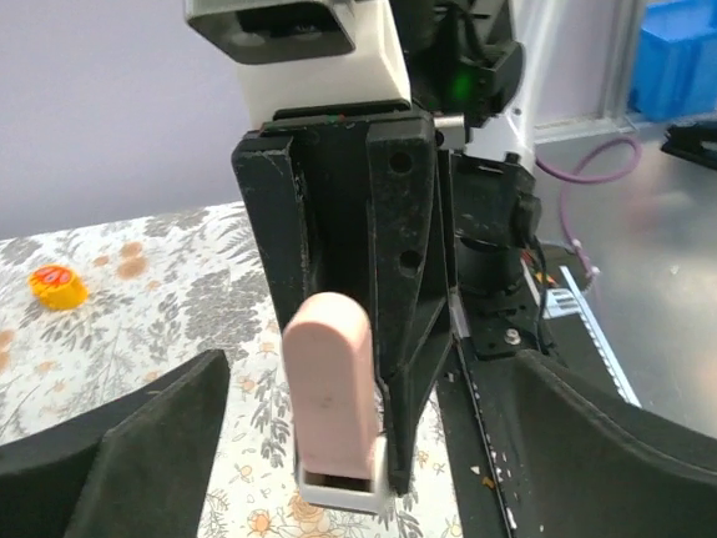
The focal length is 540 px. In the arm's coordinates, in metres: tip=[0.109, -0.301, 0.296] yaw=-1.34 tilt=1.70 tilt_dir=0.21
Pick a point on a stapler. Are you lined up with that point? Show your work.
Stapler: pixel (331, 401)
Going straight down, the gripper lands at: (373, 355)
Error right in the picture ≈ -0.013 m
Error up in the picture ≈ -0.007 m
Picture right, in the arm's axes = (cos(yaw), sin(yaw)) = (cos(-1.34), sin(-1.34)) = (0.229, -0.973)
Picture up, in the arm's axes = (-sin(yaw), cos(yaw)) = (0.973, 0.229)
Move = error right × picture right + error up × picture up = -0.013 × (0.229, -0.973) + (-0.007) × (0.973, 0.229) = (-0.010, 0.011) m
Target = tip + move = (0.109, -0.301) + (-0.010, 0.011) = (0.099, -0.290) m
Distance to move = √((-0.010)² + 0.011²) = 0.015 m
Lined up (within 0.02 m)? 0.015 < 0.02, so yes
